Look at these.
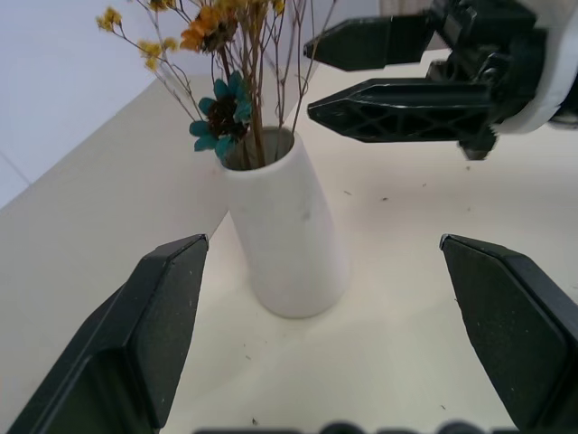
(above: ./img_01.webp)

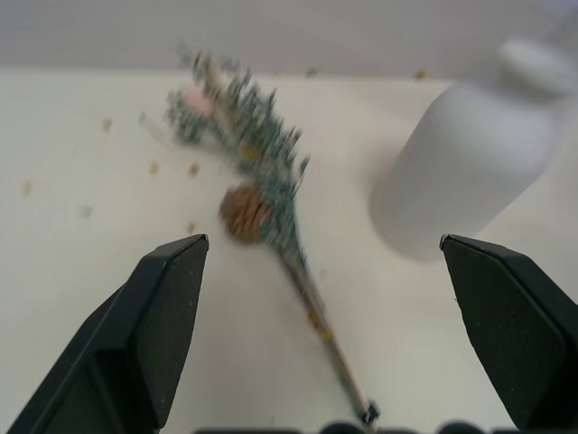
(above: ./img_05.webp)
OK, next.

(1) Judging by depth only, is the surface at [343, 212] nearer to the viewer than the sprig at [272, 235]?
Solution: Nope
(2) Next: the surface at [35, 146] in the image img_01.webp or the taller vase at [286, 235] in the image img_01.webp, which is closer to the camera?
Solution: The taller vase at [286, 235] in the image img_01.webp
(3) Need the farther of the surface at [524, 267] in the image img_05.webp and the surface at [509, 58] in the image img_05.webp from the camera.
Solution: The surface at [509, 58] in the image img_05.webp
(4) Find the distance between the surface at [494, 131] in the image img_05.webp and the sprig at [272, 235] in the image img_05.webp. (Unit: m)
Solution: 0.14 m
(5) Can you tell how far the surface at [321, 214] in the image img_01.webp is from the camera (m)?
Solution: 0.25 m
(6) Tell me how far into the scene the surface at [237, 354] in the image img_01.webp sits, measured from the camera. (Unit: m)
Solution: 0.29 m
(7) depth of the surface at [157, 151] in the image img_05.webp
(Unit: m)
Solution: 0.28 m
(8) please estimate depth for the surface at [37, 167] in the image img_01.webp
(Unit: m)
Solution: 0.58 m
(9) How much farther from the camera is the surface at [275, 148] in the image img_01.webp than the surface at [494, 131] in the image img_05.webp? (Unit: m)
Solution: 0.04 m
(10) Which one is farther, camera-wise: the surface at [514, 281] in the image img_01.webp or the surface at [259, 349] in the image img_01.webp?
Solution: The surface at [259, 349] in the image img_01.webp
